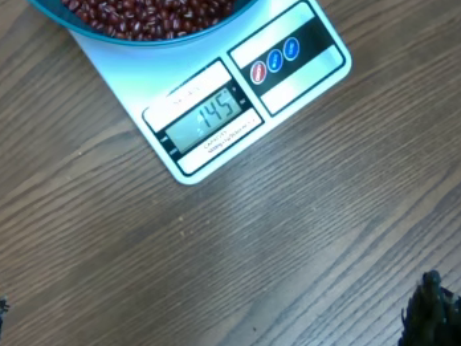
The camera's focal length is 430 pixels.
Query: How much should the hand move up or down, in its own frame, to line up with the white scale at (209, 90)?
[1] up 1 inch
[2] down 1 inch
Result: 2
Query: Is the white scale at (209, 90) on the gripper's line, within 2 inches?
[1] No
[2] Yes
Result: 2
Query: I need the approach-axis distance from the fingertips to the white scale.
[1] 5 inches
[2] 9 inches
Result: 2
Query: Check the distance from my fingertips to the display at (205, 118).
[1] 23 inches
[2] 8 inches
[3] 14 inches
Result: 2
